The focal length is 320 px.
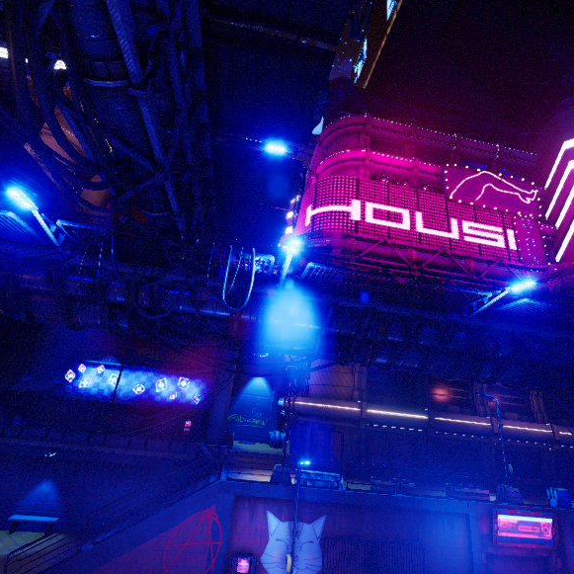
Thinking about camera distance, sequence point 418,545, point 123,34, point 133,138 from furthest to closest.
point 418,545 > point 133,138 > point 123,34

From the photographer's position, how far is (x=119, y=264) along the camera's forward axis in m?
11.1

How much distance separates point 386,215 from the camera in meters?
27.4

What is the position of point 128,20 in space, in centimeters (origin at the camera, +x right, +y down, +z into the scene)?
(-305, -516, 593)

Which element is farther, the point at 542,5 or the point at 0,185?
the point at 542,5

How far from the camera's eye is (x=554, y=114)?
33.0 m

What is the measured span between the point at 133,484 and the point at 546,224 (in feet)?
136

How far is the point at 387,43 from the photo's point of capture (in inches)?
2411

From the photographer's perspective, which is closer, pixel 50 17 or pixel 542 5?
pixel 50 17

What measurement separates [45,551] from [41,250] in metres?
16.4

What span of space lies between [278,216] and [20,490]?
22.3 m

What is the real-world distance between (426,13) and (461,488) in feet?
213

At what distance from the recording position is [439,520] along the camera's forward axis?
54.2 feet

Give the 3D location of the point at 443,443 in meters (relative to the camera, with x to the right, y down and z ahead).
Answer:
(11.57, 11.50, 23.79)

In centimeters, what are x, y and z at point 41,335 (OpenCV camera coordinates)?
(-1772, 344, 2317)

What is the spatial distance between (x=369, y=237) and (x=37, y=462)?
2656cm

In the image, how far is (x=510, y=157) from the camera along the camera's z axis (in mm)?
31951

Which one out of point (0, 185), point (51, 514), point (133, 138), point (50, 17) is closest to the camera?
point (50, 17)

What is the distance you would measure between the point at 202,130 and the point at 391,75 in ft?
208

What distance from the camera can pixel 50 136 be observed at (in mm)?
39047

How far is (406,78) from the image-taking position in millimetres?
58711

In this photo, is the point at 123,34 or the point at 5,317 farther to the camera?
the point at 5,317

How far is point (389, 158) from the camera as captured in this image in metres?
30.6
